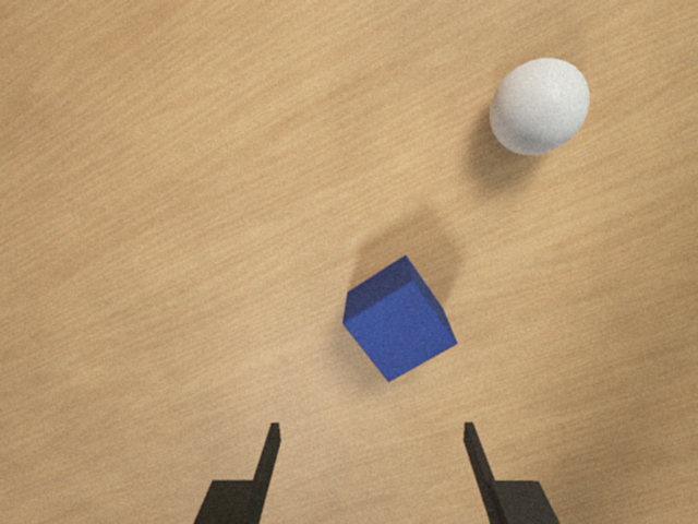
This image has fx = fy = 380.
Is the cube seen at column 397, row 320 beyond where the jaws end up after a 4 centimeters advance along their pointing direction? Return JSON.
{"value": true}

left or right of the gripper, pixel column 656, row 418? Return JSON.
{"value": "right"}

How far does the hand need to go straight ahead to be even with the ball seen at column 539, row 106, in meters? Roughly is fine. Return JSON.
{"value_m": 0.07}

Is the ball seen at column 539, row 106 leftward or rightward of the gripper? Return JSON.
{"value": "right"}

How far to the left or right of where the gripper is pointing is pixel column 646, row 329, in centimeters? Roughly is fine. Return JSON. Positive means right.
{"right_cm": 17}

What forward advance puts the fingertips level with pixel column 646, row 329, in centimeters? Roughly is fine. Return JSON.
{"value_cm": 10}

